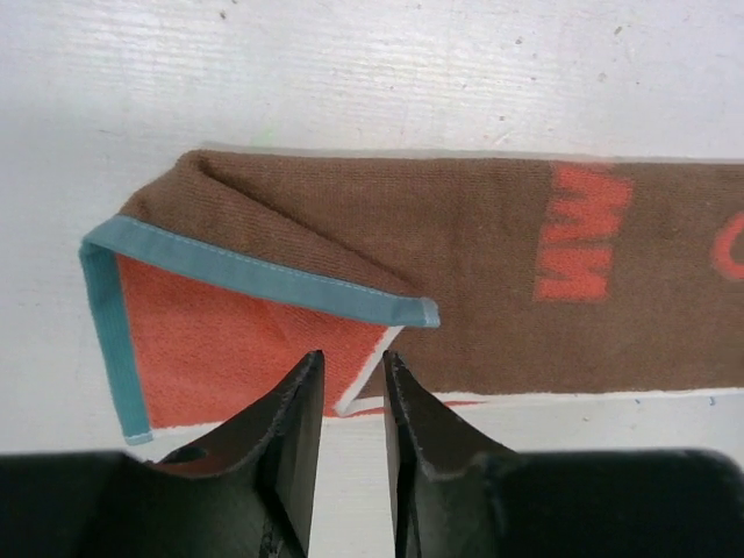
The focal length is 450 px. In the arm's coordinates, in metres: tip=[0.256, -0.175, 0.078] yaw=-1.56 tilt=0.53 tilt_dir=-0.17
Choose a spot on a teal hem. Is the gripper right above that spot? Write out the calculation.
Teal hem: at (250, 277)
Going straight down, the gripper lands at: (347, 312)
Gap right in the picture: about -0.038 m
Gap up in the picture: about 0.016 m
Picture right, in the arm's axes = (cos(yaw), sin(yaw)) = (cos(-1.56), sin(-1.56)) = (0.011, -1.000)
Picture up, in the arm's axes = (-sin(yaw), cos(yaw)) = (1.000, 0.011)
Move = gap right * picture right + gap up * picture up = -0.038 * (0.011, -1.000) + 0.016 * (1.000, 0.011) = (0.016, 0.038) m
New position = tip + move = (0.256, -0.175) + (0.016, 0.038) = (0.272, -0.137) m
Length of the move = sqrt(0.016^2 + 0.038^2) = 0.041 m
Lined up (within 0.02 m)? 0.041 >= 0.02, so no
